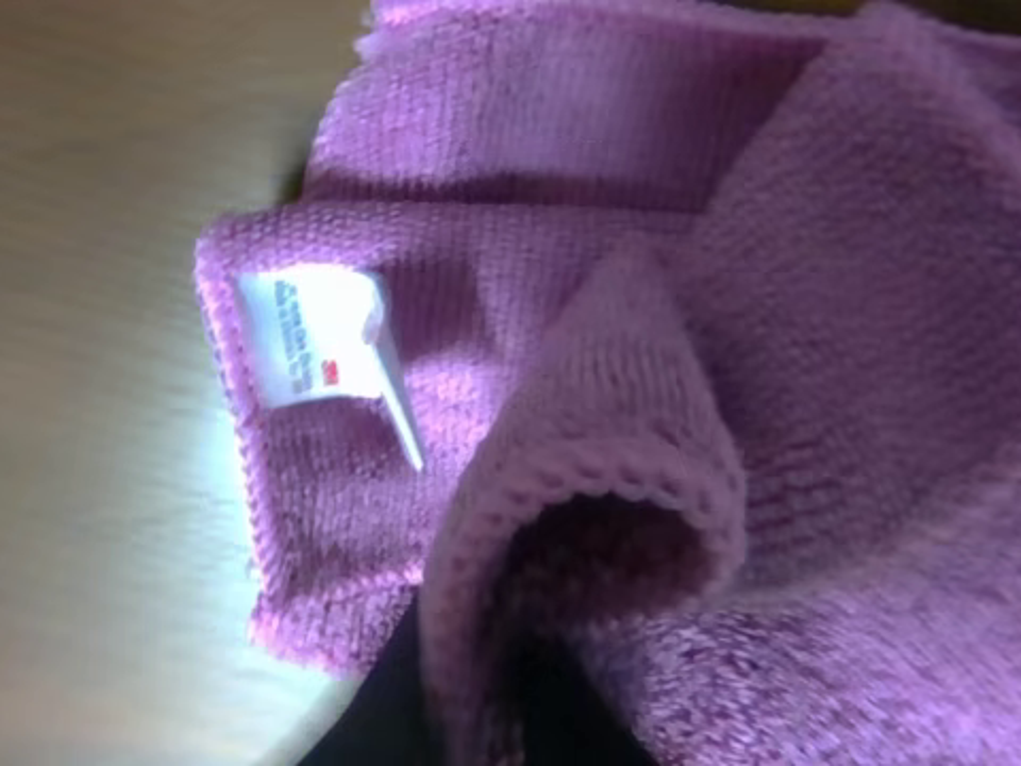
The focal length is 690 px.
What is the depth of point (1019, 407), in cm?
9.3
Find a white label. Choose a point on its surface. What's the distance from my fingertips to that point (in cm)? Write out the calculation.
Where the fingertips would meet: at (464, 633), depth ≈ 9.5 cm
White label: at (324, 350), depth ≈ 11.0 cm
Ahead = object depth - fingertip depth = 11.0 - 9.5 = 1.5 cm
Right of the fingertips ≈ -2.2 cm
Down from the fingertips ≈ -4.0 cm
Straight-line distance = √(ahead² + right² + down²) = √(1.5² + (-2.2)² + (-4.0)²) = 4.8 cm
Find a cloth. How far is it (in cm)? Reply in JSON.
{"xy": [754, 237], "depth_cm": 10.0}
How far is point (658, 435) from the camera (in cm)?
7.0
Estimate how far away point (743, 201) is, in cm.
10.1
